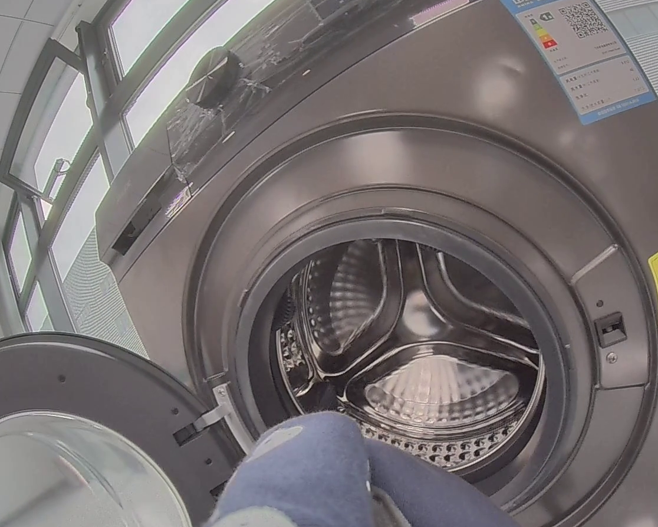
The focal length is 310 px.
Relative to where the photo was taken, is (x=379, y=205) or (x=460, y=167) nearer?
(x=460, y=167)

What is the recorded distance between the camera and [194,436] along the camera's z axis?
287 millimetres

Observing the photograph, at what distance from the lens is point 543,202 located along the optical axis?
182mm

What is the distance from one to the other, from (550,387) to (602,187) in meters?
0.148

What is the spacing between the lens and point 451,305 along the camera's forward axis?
1.584 ft

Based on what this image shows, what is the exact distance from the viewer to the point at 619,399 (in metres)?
0.158

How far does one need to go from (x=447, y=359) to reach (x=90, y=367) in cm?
52.9

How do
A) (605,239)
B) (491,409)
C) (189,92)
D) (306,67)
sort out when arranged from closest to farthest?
(605,239), (306,67), (189,92), (491,409)

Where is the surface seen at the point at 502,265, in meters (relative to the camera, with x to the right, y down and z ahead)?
(0.119, -0.002, 0.194)

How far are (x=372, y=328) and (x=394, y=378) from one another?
0.109m

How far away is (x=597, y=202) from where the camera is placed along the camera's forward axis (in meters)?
0.162

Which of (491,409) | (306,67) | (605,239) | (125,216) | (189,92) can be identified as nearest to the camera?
(605,239)

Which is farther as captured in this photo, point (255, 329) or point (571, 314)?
point (255, 329)

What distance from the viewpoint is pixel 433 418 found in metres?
0.498

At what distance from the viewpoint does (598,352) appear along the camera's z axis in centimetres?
16.9

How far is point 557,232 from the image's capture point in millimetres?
180

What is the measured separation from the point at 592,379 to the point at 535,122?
18.8cm

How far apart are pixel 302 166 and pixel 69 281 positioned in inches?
106.07

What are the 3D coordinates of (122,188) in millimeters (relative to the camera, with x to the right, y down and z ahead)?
(-263, -105, 354)

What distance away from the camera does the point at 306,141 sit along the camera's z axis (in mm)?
246

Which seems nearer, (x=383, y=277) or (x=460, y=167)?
(x=460, y=167)

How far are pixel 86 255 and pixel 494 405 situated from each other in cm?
242.1

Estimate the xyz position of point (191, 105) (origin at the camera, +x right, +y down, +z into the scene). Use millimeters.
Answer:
(-138, -164, 288)
